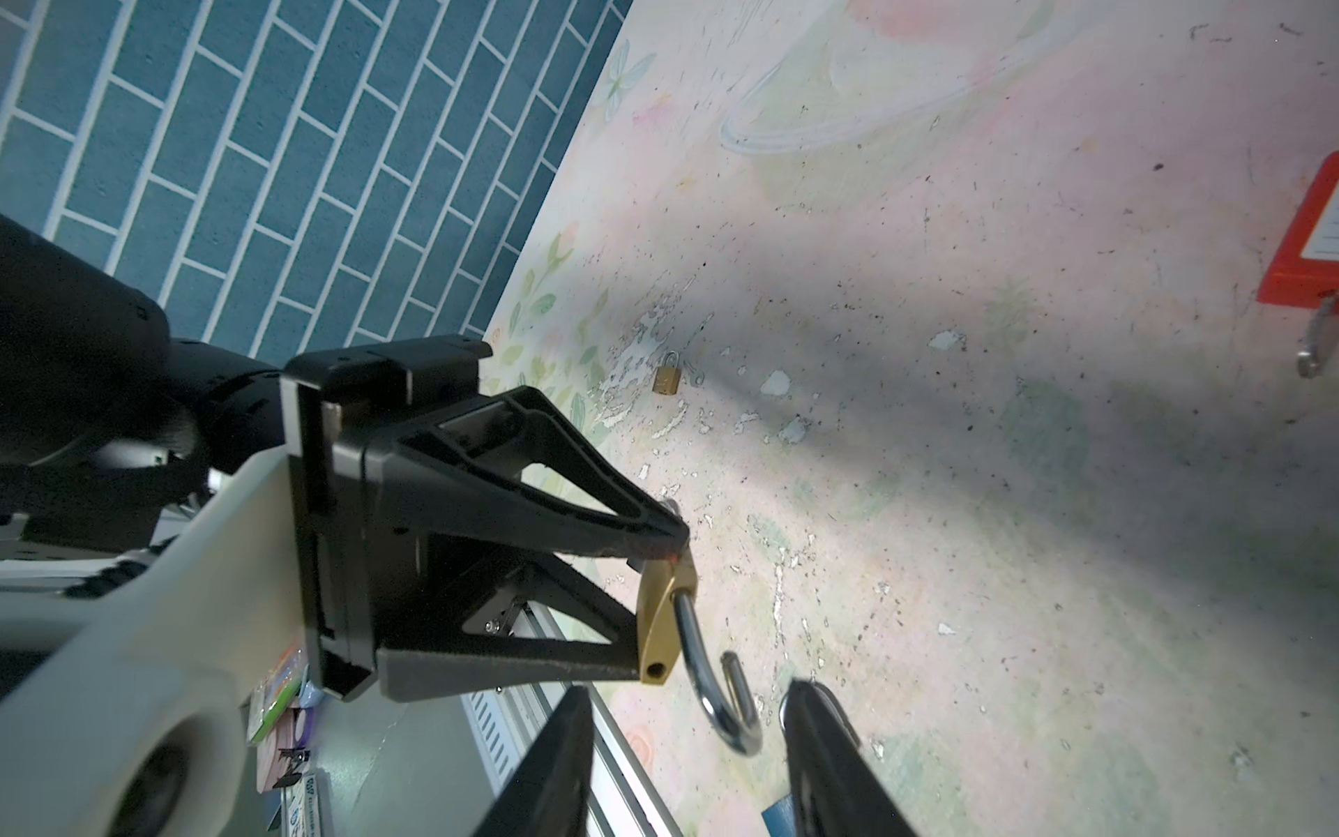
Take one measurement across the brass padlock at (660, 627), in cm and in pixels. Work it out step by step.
Physical size: about 3.5 cm
Endpoints: (650, 683), (672, 561)
Apparent size = sqrt((672 - 650)^2 + (683 - 561)^2) = 124 px
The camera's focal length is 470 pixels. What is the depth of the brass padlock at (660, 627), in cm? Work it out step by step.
Distance = focal length * physical size / apparent size = 470 * 3.5 / 124 = 13.3 cm
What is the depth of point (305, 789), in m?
0.65
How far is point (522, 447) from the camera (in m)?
0.16
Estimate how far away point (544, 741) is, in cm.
7.7
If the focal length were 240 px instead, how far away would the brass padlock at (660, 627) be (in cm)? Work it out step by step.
Distance = focal length * physical size / apparent size = 240 * 3.5 / 124 = 6.8 cm
